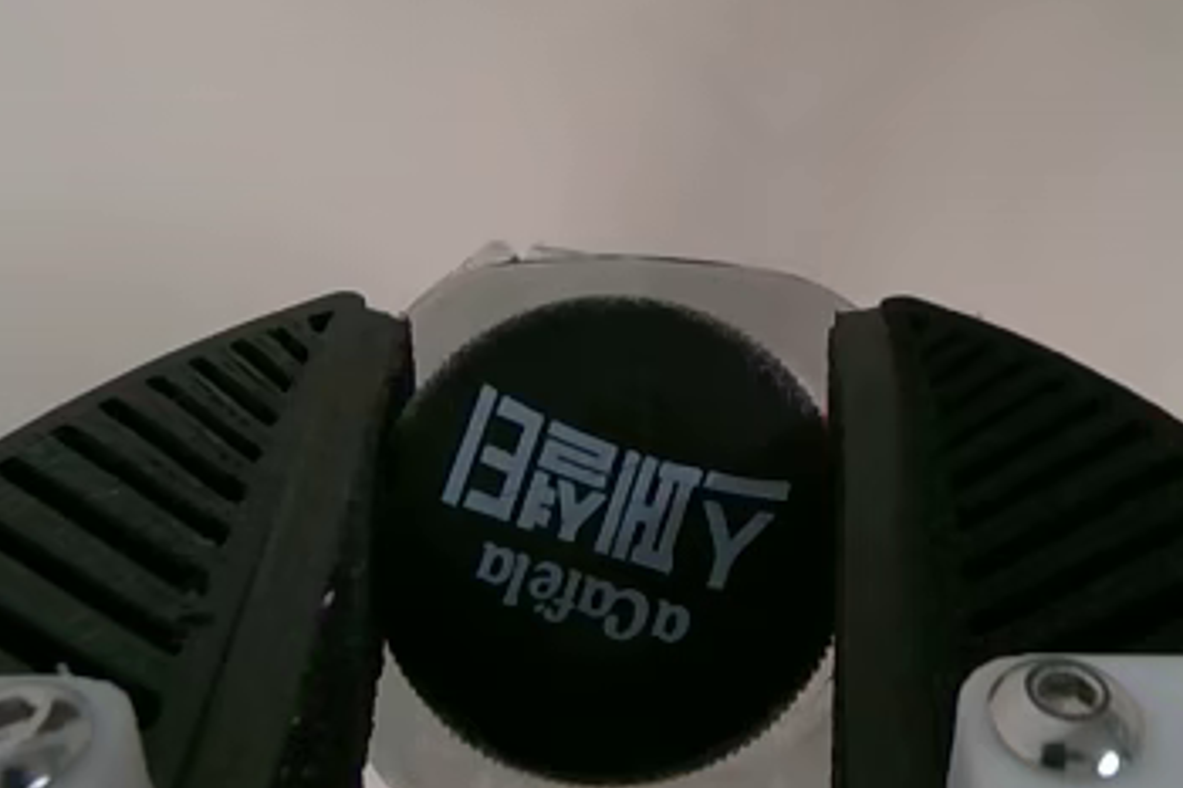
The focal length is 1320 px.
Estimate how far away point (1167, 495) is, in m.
0.093
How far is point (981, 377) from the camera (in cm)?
10.9
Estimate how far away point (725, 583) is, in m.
0.105
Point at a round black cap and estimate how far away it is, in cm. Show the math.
Location: (603, 576)
Edges: (606, 299), (606, 782)
Apparent size = 782 - 299 = 483 px
Actual size ≈ 3.9 cm
Depth = focal length × actual size / apparent size = 1320 × 3.9 / 483 = 10.7 cm
